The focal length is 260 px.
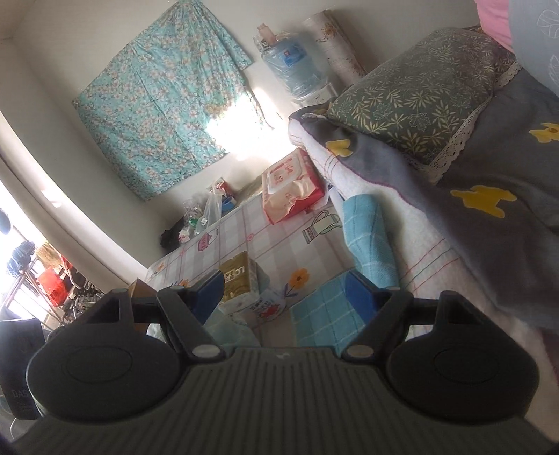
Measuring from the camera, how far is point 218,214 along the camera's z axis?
1.71 meters

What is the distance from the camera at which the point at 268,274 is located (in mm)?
429

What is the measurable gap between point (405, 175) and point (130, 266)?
6.334 feet

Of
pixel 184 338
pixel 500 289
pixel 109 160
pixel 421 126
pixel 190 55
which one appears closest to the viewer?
pixel 184 338

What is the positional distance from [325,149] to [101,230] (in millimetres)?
1705

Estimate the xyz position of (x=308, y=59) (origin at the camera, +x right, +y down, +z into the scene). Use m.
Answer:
(0.153, -0.972, 1.436)

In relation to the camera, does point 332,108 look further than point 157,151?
No

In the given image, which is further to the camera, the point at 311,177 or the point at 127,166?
the point at 127,166

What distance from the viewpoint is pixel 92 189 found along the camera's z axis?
60.54 inches

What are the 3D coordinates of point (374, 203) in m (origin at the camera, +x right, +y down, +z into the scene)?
(0.099, -0.012, 0.276)

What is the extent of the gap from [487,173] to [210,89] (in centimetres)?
177.8

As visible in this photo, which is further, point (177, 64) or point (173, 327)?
point (177, 64)

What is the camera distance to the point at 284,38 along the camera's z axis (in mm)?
1310

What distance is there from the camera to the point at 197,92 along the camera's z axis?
1.63 m

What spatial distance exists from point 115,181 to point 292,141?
6.037 ft

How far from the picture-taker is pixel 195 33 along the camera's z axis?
1394 millimetres

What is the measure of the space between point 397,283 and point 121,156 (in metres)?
2.15

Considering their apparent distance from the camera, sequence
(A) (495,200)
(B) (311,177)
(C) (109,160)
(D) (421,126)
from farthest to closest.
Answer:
(C) (109,160)
(B) (311,177)
(D) (421,126)
(A) (495,200)

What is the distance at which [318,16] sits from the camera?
4.238 ft

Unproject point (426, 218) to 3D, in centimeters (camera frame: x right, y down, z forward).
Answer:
(13.0, 0.4, 21.4)

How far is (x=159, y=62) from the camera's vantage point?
1468mm

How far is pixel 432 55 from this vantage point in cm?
40.1

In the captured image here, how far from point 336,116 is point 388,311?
0.45 metres
